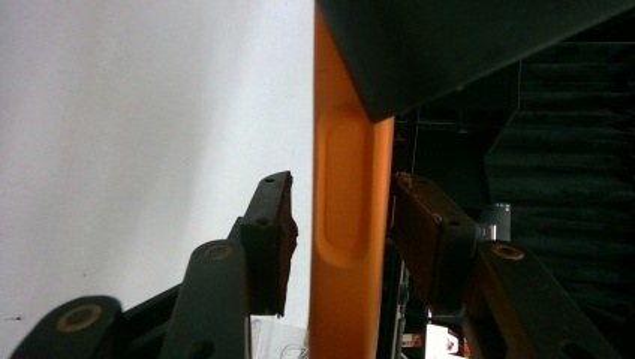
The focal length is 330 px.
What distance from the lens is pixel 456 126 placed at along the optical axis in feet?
6.467

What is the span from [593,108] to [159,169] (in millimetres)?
2556

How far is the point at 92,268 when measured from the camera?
15.1 cm

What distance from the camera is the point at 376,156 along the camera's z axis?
0.064 meters

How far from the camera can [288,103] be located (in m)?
0.345

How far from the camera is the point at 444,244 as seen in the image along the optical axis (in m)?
0.074

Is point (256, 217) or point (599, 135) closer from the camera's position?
point (256, 217)

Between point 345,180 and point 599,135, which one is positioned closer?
point 345,180

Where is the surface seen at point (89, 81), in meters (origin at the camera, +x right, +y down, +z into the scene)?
(-0.100, -0.043, 0.142)

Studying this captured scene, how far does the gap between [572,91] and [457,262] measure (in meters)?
2.551

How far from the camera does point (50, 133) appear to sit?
12.9cm

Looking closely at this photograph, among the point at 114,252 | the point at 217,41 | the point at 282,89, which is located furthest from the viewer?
the point at 282,89

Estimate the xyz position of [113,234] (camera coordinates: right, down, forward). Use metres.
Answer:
(-0.101, 0.027, 0.160)

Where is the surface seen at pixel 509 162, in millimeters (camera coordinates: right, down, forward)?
(1179, -102, 1977)

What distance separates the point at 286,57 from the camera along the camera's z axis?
0.332 meters

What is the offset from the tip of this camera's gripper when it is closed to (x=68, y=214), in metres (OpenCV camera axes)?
(-0.116, 0.009, 0.026)

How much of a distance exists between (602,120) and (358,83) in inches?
101.03

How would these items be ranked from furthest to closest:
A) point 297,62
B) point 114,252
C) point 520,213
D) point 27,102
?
point 520,213, point 297,62, point 114,252, point 27,102

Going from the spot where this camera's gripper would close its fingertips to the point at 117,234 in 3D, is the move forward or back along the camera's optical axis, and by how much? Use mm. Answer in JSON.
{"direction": "forward", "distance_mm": 50}

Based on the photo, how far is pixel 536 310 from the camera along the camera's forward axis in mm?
54

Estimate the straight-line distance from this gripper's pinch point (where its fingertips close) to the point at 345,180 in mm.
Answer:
47

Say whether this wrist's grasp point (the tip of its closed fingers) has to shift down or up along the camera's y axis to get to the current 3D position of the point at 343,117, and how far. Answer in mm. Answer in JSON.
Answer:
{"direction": "up", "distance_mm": 20}

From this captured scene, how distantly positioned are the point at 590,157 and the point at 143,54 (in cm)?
245.1

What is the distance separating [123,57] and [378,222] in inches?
6.09

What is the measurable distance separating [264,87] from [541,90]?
7.657 ft

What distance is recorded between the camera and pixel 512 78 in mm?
1509

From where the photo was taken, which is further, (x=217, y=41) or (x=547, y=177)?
(x=547, y=177)
